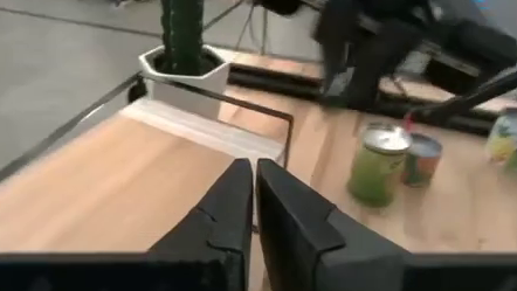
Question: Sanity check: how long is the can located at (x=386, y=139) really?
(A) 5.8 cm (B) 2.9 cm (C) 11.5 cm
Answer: (C)

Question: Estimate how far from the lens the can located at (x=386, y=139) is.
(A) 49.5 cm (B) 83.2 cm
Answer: (A)

